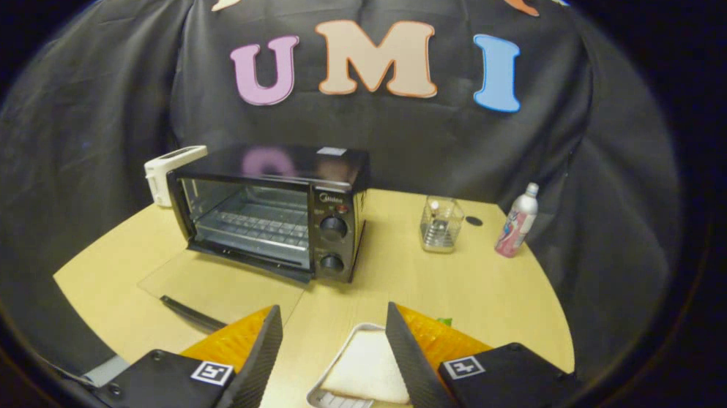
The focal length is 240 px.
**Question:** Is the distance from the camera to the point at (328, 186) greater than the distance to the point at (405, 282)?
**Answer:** No

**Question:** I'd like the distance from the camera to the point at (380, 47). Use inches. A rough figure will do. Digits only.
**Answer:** 22

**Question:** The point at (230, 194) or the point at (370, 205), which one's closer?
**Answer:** point at (230, 194)

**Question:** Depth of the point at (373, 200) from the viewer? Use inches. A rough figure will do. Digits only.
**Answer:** 29

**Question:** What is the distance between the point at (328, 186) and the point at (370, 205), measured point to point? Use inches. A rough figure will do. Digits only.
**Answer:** 16

